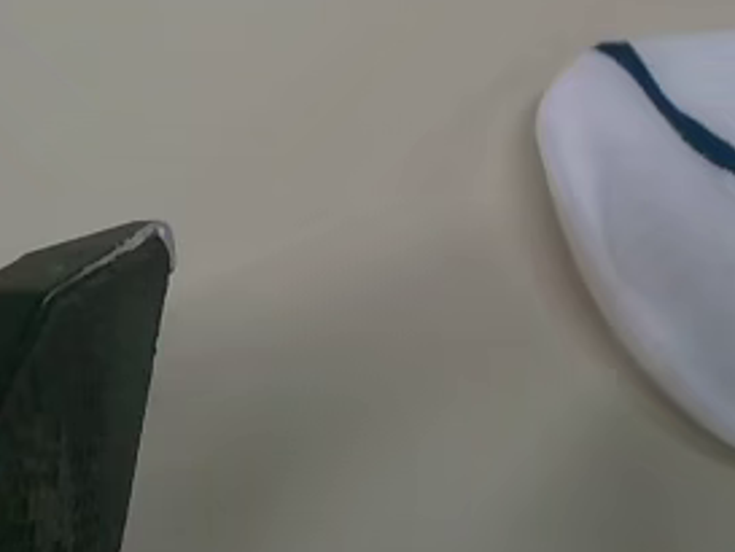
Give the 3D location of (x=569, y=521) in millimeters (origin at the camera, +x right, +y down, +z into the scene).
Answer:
(25, 30, 136)

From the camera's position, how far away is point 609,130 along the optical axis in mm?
169

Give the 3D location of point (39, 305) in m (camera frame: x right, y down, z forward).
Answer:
(-0.022, 0.002, 0.076)

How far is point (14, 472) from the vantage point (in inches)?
2.74

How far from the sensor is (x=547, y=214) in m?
0.17

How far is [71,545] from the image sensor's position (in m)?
0.08

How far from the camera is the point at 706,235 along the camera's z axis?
164 millimetres

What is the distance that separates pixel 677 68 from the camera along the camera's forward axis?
0.18m

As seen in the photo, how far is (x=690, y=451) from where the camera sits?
0.14 m

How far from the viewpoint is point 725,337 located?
155mm

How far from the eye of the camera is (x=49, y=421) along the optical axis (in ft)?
0.25
